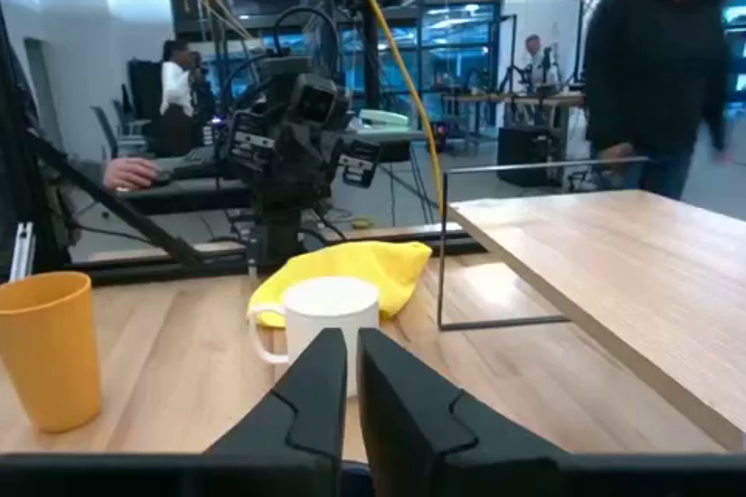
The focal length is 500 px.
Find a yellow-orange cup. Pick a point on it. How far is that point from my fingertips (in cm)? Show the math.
Where the fingertips would meet: at (354, 346), depth ≈ 10.9 cm
Yellow-orange cup: at (38, 314), depth ≈ 38.3 cm
Ahead = object depth − fingertip depth = 38.3 − 10.9 = 27.4 cm
Right of the fingertips ≈ -21.6 cm
Down from the fingertips ≈ 2.2 cm
Straight-line distance = √(ahead² + right² + down²) = √(27.4² + (-21.6)² + 2.2²) = 35.0 cm
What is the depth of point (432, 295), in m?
0.65
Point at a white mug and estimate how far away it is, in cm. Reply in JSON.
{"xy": [328, 302], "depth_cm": 43.7}
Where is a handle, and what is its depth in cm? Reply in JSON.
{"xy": [266, 353], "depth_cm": 50.7}
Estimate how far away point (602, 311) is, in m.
0.26
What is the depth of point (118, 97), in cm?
493.9
